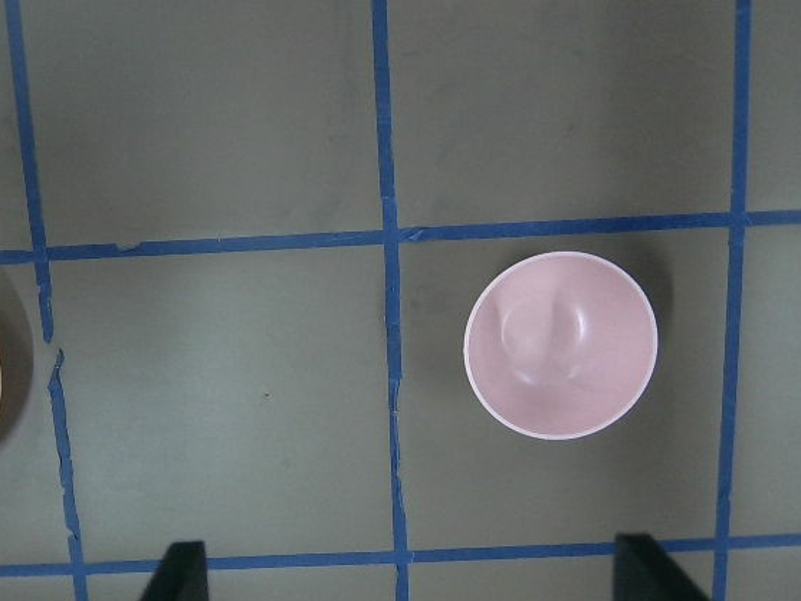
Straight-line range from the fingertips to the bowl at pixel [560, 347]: 0.329 m.
